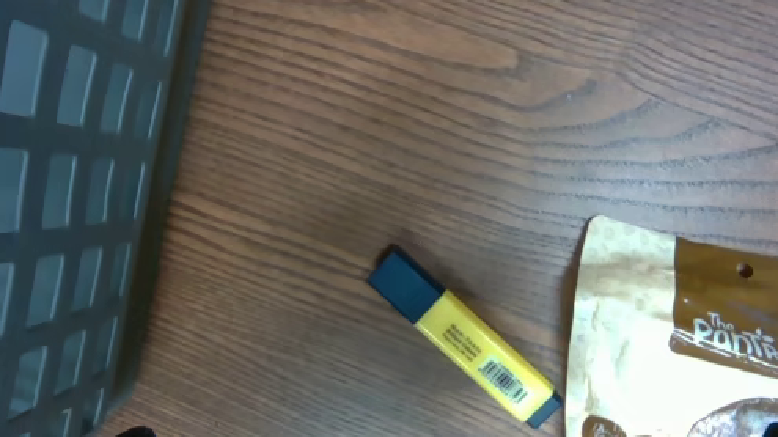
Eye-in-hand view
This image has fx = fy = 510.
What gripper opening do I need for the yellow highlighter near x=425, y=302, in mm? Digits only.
24
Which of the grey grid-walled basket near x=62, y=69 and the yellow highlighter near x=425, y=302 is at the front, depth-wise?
grey grid-walled basket
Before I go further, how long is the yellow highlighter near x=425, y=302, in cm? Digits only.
11.3
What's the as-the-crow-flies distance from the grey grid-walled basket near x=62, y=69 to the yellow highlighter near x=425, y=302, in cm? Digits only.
16.4
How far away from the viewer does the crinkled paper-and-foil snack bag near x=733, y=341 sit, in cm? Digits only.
22.4
